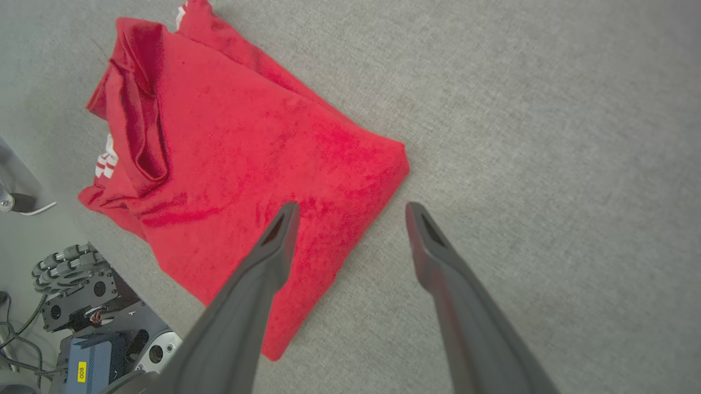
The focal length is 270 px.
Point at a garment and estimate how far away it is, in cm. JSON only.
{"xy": [246, 153], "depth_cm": 16.8}
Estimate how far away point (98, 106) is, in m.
0.181
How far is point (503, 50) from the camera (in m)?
0.180
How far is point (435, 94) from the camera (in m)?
0.180
